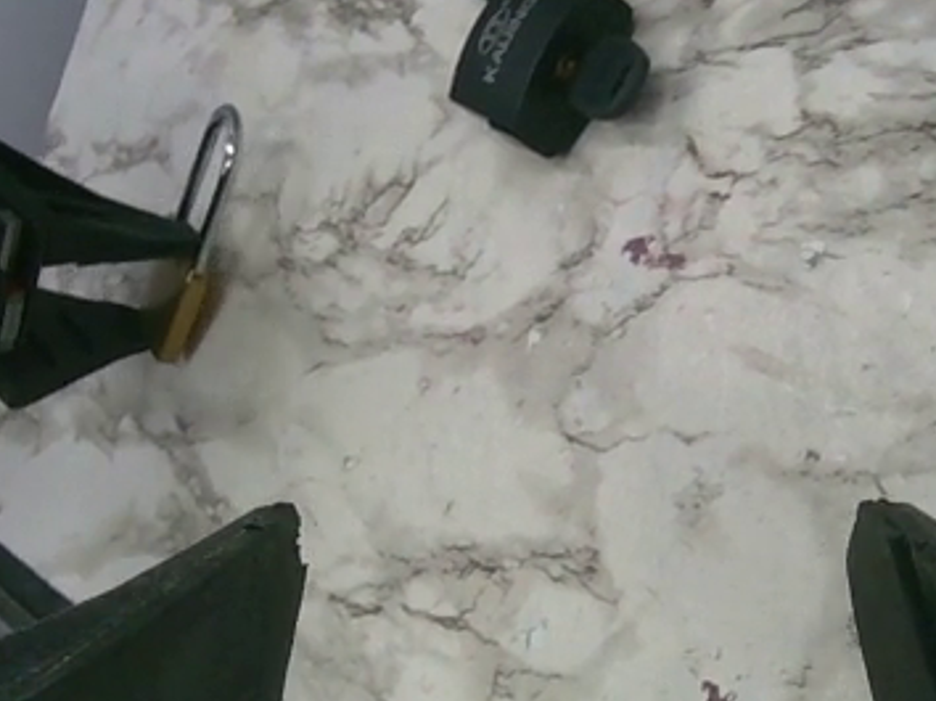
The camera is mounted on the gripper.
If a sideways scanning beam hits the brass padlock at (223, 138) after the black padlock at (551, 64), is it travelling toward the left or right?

left

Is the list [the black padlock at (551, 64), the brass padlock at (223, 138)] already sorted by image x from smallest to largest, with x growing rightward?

no

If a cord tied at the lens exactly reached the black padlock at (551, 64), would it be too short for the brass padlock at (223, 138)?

yes

